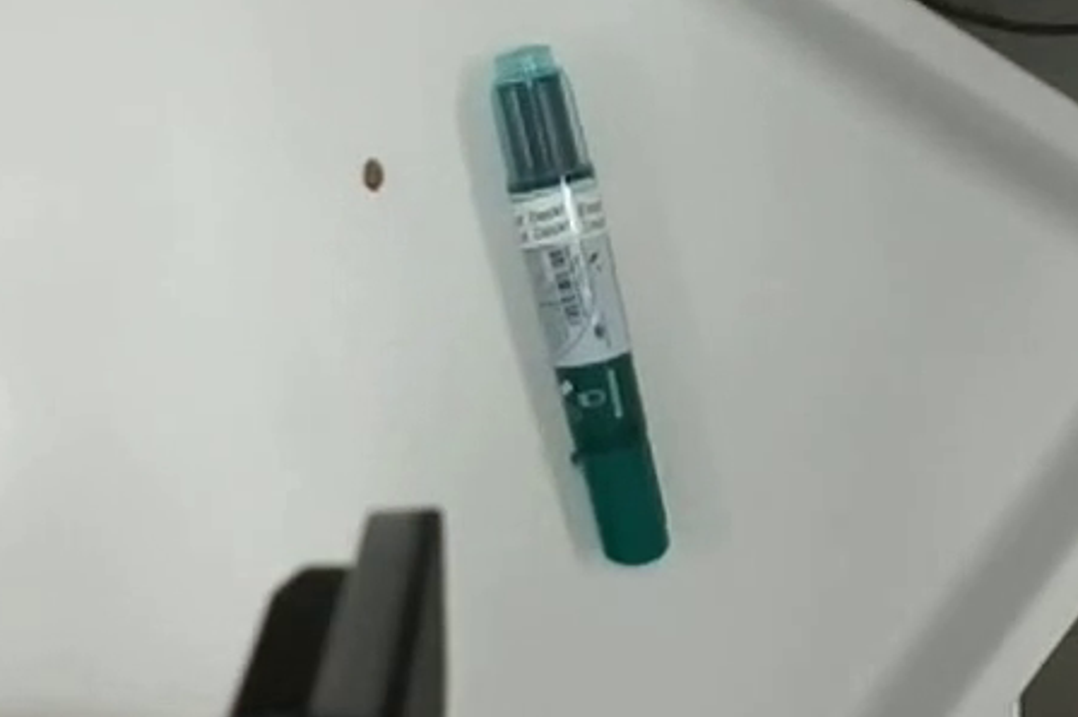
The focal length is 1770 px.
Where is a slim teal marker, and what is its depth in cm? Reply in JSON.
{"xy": [552, 186], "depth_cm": 43.7}
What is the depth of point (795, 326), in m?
0.46
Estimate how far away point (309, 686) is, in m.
0.13
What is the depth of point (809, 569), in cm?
46.5
